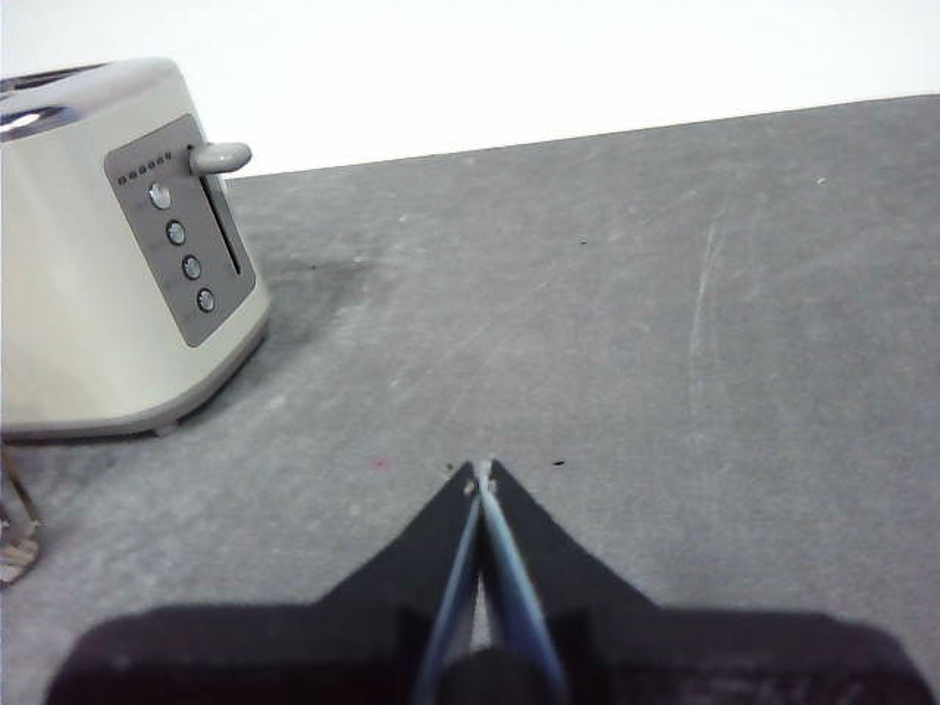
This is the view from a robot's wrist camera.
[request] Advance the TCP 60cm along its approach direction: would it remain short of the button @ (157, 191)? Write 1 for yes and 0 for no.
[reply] 0
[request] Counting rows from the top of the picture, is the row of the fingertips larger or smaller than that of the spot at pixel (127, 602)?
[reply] The row number is smaller for the fingertips.
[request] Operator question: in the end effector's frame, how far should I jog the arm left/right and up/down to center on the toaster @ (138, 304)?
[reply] It's 175mm to the left and 29mm down.
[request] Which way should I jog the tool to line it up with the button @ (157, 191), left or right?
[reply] The answer is left.
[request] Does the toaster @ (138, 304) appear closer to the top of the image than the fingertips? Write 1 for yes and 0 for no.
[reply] 1.
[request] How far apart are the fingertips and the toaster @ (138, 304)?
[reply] It measures 282mm.
